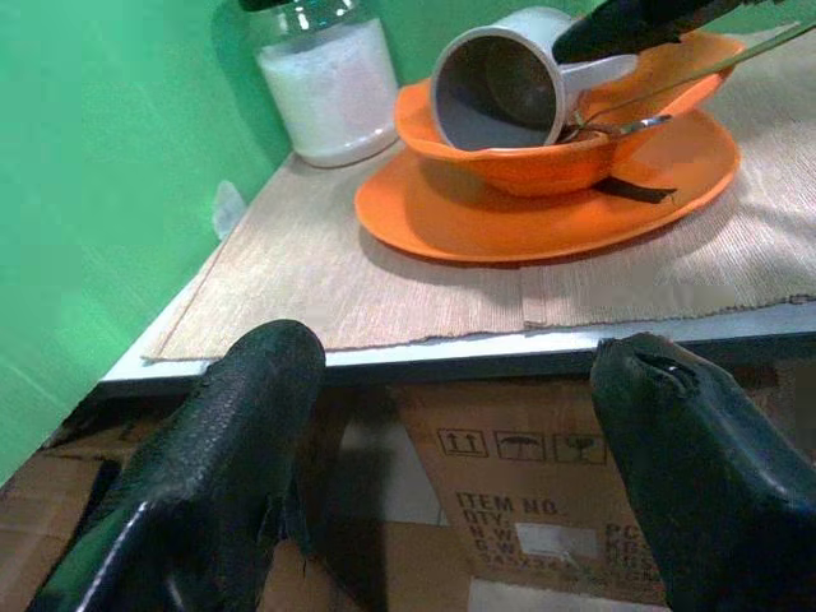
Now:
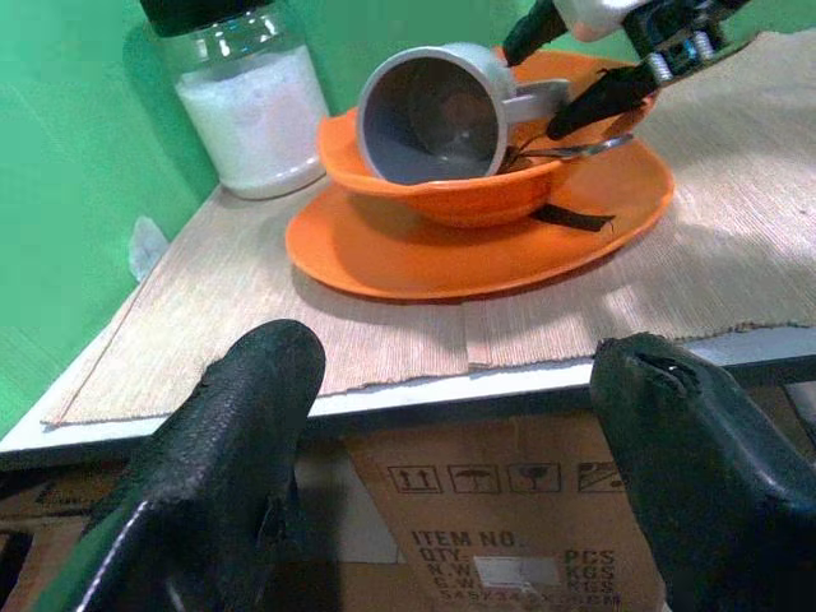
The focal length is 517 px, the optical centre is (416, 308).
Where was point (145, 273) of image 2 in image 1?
[227, 233]
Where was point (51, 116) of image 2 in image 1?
[151, 85]
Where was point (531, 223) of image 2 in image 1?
[591, 194]
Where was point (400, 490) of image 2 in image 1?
[448, 452]
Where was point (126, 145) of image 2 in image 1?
[212, 113]
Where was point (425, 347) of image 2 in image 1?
[483, 306]
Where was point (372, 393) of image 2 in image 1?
[433, 345]
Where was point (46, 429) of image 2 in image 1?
[145, 363]
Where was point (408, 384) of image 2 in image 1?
[466, 339]
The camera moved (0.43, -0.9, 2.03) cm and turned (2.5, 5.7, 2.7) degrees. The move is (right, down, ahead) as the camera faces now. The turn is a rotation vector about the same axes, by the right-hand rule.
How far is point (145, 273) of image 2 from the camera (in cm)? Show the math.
In image 1: (227, 233)
Lens distortion: small
With the camera's turn undone = (227, 233) rotated by (-2.5, -5.7, -2.7) degrees = (164, 264)
Shift in x = 164 − 145 = 19 px
Pixels from centre = 164 − 416 = -252 px
Depth = (focal length × move right − pixels from centre × move ahead) / shift = (517 × 0.43 − (-252) × 2.03) / 19 = (222.31 − (-511.56)) / 19 = 733.87 / 19 = 38.6 cm
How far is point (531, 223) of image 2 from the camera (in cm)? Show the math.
In image 1: (591, 194)
Lens distortion: small
With the camera's turn undone = (591, 194) rotated by (-2.5, -5.7, -2.7) degrees = (529, 214)
Shift in y = 214 − 223 = -9 px, too small to triangulate
Depth by eye ≈ 30.0 cm
